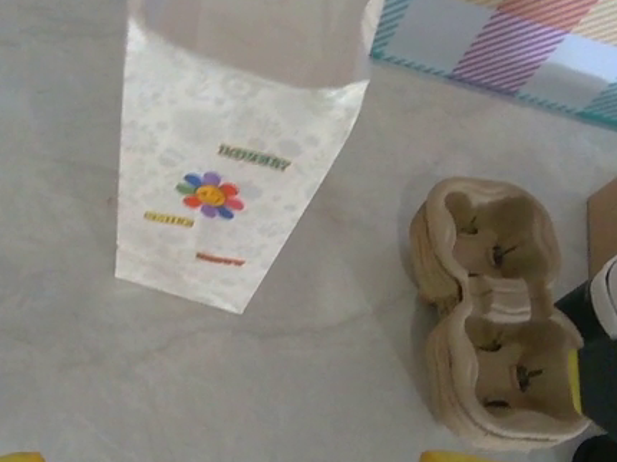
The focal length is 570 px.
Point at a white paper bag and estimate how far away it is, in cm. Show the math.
Position in the image: (256, 16)
Endpoints: (124, 74), (351, 126)
Size in the image = √((351 - 124)² + (126 - 74)²) = 233 px
True size ≈ 11.0 cm
Distance = focal length · true size / size in the image = 570 · 11.0 / 233 = 26.9 cm
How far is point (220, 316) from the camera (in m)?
0.470
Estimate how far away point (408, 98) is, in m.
0.626
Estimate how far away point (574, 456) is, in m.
0.475
